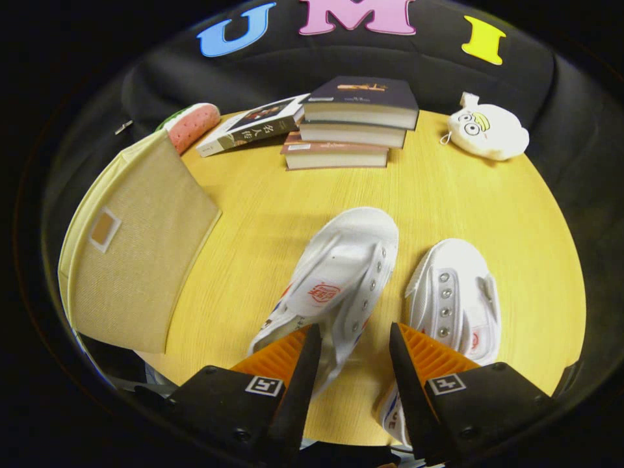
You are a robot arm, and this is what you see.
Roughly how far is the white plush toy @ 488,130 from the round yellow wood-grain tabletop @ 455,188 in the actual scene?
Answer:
18 centimeters
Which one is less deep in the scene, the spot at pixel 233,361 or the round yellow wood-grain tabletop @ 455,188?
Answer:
the spot at pixel 233,361
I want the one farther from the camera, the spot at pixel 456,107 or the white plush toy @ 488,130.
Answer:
the spot at pixel 456,107
